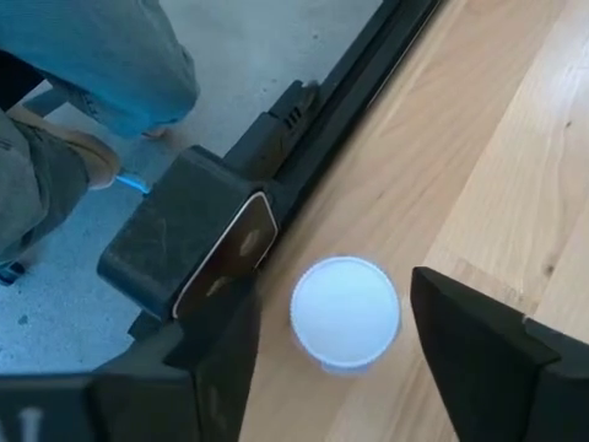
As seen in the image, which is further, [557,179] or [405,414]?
[557,179]

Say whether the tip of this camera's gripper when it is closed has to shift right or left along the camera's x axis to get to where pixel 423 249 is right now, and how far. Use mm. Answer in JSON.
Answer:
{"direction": "right", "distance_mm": 39}

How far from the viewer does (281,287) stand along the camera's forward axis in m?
0.159

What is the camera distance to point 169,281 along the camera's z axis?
103 millimetres

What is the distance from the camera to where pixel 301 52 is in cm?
112.7

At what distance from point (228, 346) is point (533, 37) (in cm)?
20.9

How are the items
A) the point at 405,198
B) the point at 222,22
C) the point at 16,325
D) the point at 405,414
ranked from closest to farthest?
1. the point at 405,414
2. the point at 405,198
3. the point at 16,325
4. the point at 222,22

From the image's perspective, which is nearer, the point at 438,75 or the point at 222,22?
the point at 438,75

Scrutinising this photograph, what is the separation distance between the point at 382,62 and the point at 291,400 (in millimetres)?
153

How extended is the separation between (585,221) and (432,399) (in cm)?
9.9

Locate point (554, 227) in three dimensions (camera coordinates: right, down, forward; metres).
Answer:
(0.108, 0.003, 0.162)

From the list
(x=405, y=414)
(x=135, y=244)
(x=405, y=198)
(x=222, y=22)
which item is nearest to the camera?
(x=135, y=244)

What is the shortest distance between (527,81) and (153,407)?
206 mm

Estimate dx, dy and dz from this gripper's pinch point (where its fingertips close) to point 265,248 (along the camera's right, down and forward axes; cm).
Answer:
(-2.4, -0.8, 3.5)

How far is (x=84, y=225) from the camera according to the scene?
99.0 cm

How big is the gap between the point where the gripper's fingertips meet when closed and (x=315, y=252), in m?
0.054

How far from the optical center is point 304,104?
0.146m

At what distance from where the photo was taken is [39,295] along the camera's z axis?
37.06 inches

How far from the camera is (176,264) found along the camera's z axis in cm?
10.5

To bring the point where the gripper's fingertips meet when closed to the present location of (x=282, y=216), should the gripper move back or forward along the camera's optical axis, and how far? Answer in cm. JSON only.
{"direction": "forward", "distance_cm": 5.3}

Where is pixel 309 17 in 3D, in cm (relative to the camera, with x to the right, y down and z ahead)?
(4.6, -59.5, 116.0)

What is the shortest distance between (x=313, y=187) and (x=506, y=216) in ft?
0.269

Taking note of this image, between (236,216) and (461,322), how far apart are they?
0.203 ft

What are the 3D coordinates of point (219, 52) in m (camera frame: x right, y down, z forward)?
(-0.213, -0.478, 1.131)

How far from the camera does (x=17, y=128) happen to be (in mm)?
551

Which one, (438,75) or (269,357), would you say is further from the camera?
(438,75)

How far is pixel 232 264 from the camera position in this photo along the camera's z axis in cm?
12.4
